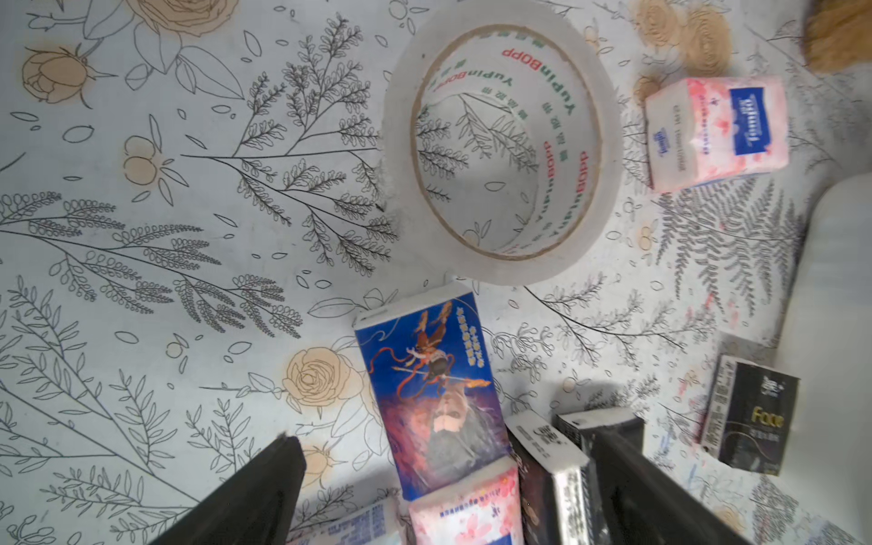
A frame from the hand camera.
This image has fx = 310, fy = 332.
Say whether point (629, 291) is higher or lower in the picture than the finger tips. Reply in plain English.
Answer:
Point (629, 291) is higher in the picture.
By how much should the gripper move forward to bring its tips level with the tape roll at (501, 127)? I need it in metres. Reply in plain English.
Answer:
The tape roll at (501, 127) lies ahead of the gripper tips, along the gripper axis, by 0.112 metres.
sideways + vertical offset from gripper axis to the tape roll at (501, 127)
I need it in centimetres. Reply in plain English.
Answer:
Aligning the claw with the tape roll at (501, 127) in the gripper's frame takes 3.1 centimetres right and 7.9 centimetres up.
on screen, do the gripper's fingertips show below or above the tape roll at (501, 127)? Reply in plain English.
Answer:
The gripper's fingertips appear below the tape roll at (501, 127) in the image.
